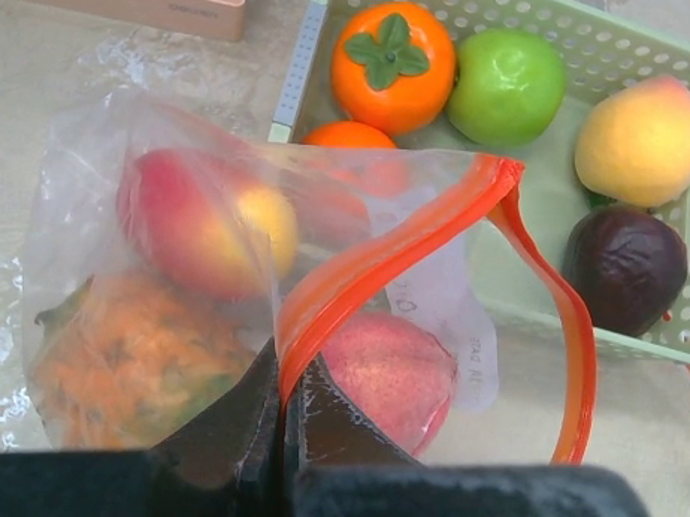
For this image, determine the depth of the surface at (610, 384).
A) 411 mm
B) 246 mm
A)
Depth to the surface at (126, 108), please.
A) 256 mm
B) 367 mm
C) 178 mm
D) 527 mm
B)
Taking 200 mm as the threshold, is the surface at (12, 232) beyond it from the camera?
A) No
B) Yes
B)
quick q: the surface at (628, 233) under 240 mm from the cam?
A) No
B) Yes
A)
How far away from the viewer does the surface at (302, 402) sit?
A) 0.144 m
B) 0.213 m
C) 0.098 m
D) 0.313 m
C)
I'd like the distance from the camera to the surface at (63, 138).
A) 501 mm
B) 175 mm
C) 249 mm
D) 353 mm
D)
